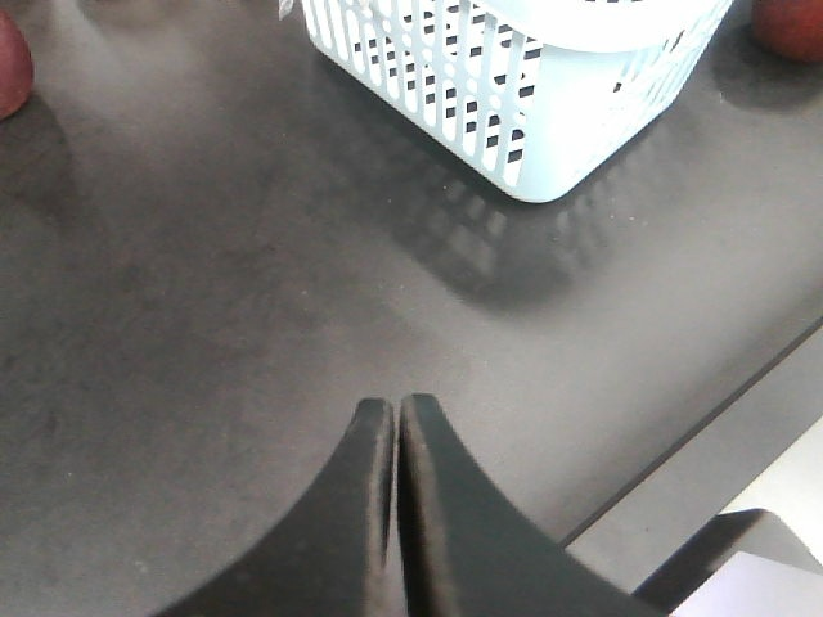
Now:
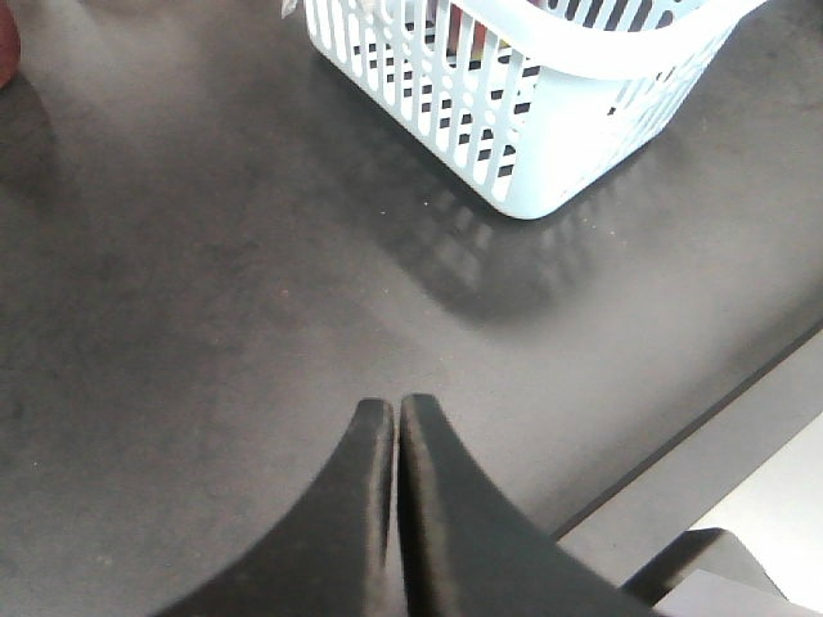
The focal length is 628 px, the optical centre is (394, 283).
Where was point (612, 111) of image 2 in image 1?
[618, 86]
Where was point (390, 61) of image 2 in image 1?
[391, 55]
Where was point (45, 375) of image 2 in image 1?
[75, 388]
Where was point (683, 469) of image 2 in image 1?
[714, 449]
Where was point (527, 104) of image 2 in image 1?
[531, 87]
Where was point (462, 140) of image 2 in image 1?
[469, 128]
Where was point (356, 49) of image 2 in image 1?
[357, 46]
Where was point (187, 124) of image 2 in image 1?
[198, 132]
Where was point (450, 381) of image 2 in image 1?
[472, 371]
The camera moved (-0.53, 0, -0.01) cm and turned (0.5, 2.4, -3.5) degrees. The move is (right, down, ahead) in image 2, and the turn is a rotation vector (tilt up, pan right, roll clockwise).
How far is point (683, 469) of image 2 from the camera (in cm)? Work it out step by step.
In image 1: (714, 449)
Lens distortion: small
Without the rotation = (714, 449) rotated by (-0.5, -2.4, 3.5) degrees = (672, 470)
Disparity in x = 672 - 683 = -11 px
Pixels from centre = 672 - 394 = 278 px
Depth = (focal length × move right - pixels from centre × move ahead) / disparity = (628 × (-0.53) - 278 × (-0.01)) / (-11) = (-332.84 - (-2.78)) / (-11) = -330.06 / (-11) = 30.0 cm
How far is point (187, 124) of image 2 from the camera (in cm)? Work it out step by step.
In image 1: (198, 132)
Lens distortion: small
Without the rotation = (198, 132) rotated by (-0.5, -2.4, 3.5) degrees = (179, 123)
Disparity in x = 179 - 187 = -8 px, too small to triangulate
Estimated depth ≈ 42.1 cm
